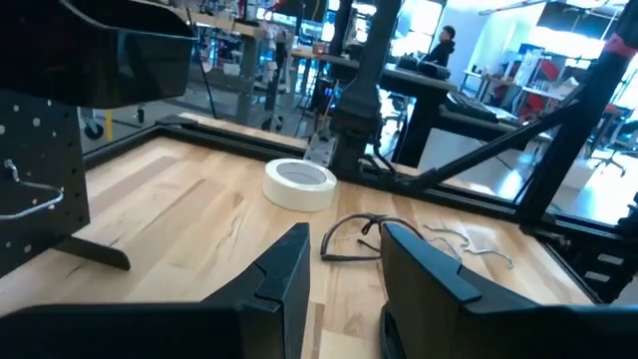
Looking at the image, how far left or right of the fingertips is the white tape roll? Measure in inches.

1.8 in to the left

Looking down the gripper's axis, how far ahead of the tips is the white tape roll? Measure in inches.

15.2 in

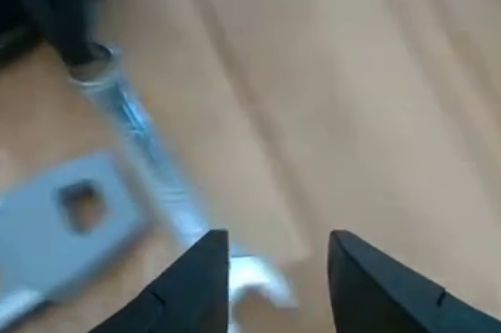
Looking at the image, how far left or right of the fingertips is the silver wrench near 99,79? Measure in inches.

2.7 in to the left

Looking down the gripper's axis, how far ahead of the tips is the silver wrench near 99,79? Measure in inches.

3.5 in

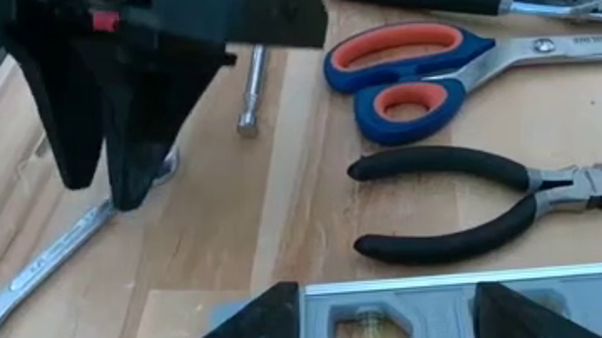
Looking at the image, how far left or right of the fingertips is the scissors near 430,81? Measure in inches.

1.3 in to the right

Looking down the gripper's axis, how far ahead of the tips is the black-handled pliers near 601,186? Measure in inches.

4.6 in

